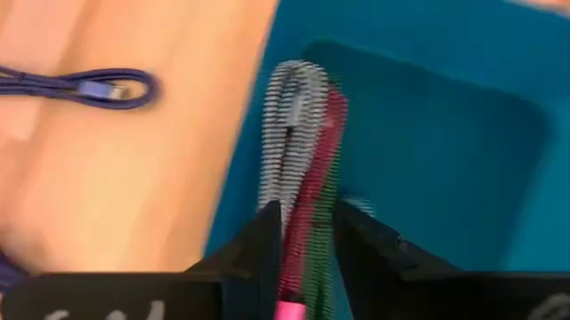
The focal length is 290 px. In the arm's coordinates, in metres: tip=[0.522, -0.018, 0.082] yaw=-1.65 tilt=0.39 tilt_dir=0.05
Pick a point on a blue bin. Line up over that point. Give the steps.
Blue bin: pixel (450, 67)
Going straight down, the gripper lands at: (306, 196)
Error right in the picture ~ 0.089 m
Error up in the picture ~ 0.078 m
Picture right, in the arm's axes = (cos(yaw), sin(yaw)) = (cos(-1.65), sin(-1.65)) = (-0.079, -0.997)
Picture up, in the arm's axes = (-sin(yaw), cos(yaw)) = (0.997, -0.079)
Move = error right * picture right + error up * picture up = 0.089 * (-0.079, -0.997) + 0.078 * (0.997, -0.079) = (0.071, -0.095) m
Target = tip + move = (0.522, -0.018) + (0.071, -0.095) = (0.593, -0.113) m
Distance to move = sqrt(0.071**2 + (-0.095)**2) = 0.119 m
Already lined up (within 0.02 m)? 0.119 >= 0.02, so no
